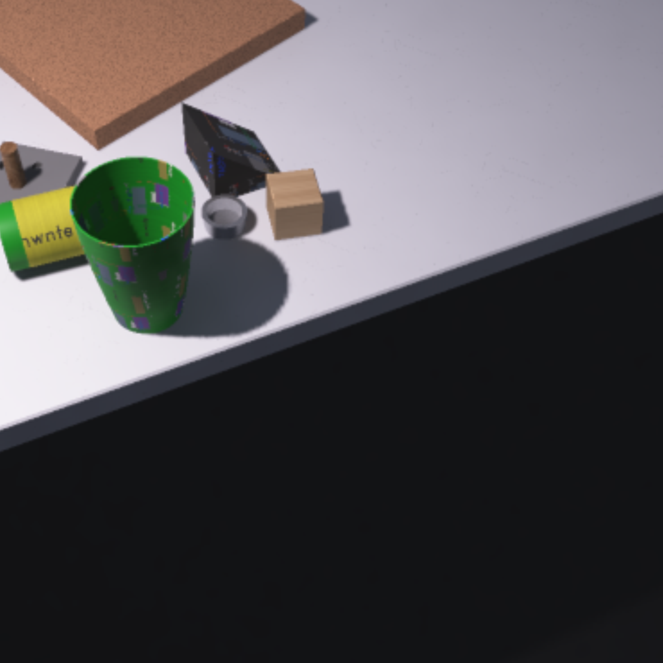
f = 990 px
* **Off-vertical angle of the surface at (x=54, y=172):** 90°
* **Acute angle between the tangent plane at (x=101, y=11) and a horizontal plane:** 0°
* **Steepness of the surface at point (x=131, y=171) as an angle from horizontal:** 86°
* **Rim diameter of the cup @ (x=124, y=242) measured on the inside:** 0.081 metres
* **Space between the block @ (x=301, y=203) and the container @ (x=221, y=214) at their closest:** 0.018 metres
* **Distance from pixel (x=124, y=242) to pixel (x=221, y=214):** 0.100 metres
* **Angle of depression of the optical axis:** 53°
